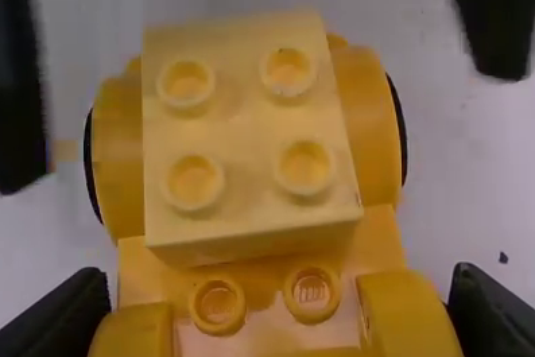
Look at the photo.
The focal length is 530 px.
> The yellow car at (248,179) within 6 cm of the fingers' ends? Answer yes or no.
yes
